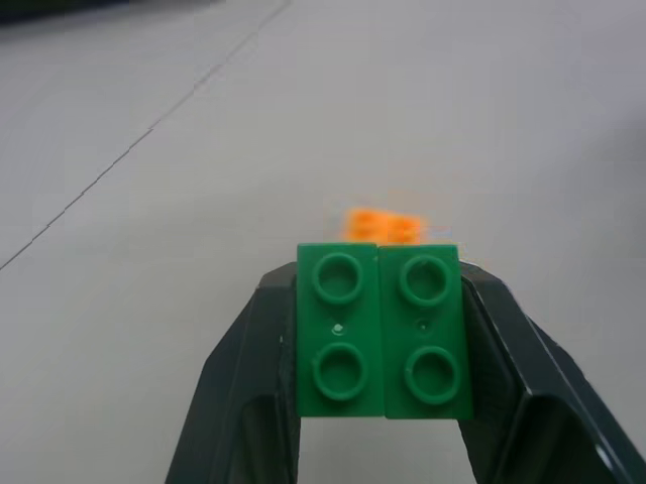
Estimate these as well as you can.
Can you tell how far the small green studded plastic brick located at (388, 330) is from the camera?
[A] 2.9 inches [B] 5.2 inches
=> [A]
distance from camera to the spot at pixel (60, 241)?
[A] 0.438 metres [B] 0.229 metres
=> [B]
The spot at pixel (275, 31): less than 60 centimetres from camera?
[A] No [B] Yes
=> [B]
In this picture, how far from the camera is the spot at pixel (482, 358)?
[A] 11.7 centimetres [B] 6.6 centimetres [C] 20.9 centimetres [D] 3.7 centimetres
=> [B]
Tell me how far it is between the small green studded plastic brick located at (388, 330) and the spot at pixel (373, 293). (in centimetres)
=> 0.7 centimetres
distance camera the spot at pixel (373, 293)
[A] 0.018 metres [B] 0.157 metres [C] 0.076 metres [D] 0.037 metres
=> [C]
